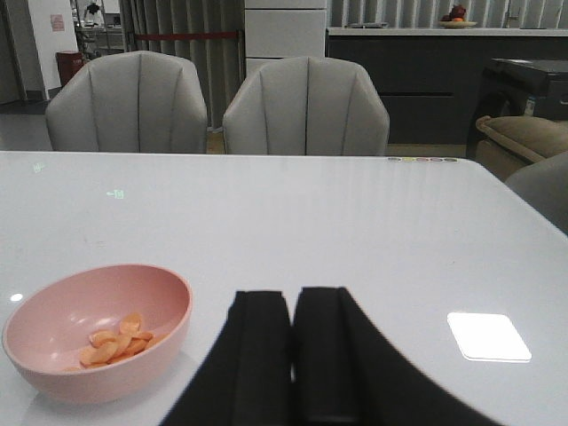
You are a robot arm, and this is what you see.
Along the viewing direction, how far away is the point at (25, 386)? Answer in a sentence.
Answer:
The point at (25, 386) sits about 345 mm away.
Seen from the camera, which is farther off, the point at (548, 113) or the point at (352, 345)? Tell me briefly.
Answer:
the point at (548, 113)
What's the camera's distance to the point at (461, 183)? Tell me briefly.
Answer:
Estimated at 772 mm.
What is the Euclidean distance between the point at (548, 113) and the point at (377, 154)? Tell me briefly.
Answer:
Somewhere around 824 mm.
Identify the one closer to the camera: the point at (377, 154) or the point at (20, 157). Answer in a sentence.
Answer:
The point at (20, 157) is closer to the camera.
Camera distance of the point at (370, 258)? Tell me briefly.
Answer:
Maybe 532 mm.
